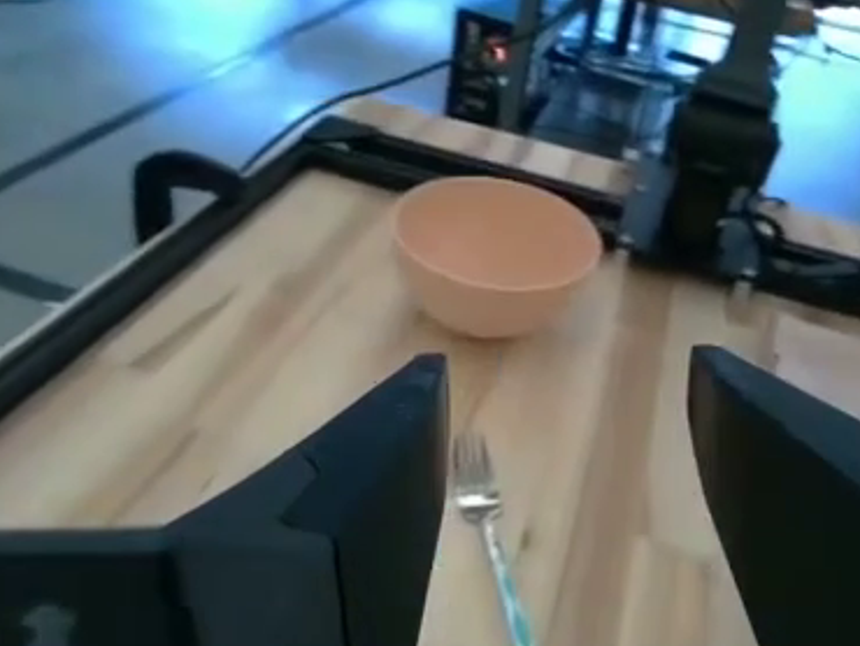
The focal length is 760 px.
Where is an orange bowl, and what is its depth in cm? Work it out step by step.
Pixel: (496, 242)
Edge pixels: (398, 257), (598, 257)
Span in pixels = 598 - 398 = 200 px
Real span ≈ 14.4 cm
Depth = focal length * real span / span in pixels = 760 * 14.4 / 200 = 54.7 cm
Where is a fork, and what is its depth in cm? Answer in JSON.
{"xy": [475, 489], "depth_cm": 43.4}
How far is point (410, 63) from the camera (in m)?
3.355
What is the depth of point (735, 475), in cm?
8.9
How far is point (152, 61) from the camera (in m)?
2.990
